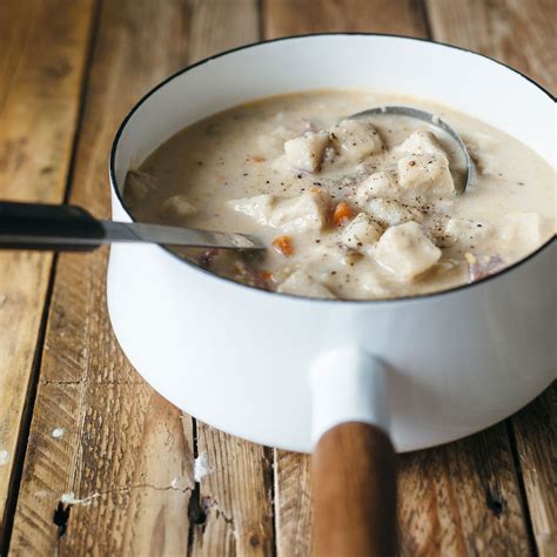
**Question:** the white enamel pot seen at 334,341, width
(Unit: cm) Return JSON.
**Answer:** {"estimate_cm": 17.7}

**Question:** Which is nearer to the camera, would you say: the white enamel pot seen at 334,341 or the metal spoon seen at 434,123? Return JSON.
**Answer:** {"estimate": "white enamel pot"}

